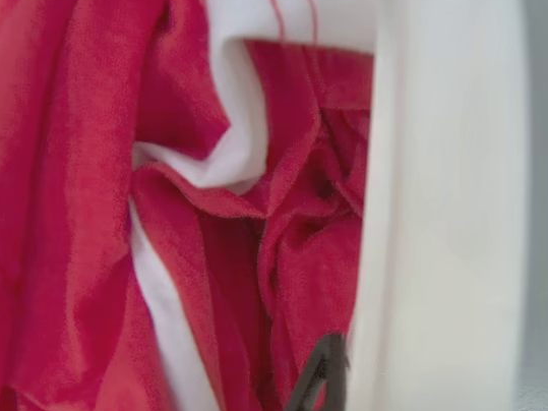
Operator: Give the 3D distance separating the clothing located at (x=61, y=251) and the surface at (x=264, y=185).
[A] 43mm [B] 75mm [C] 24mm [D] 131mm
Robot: A
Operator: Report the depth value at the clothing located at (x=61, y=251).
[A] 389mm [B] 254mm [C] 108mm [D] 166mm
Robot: C
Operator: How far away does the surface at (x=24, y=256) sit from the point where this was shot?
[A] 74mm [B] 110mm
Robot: B
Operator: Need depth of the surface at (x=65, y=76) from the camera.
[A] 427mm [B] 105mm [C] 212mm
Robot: B
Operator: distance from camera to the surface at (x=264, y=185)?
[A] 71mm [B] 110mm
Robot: B
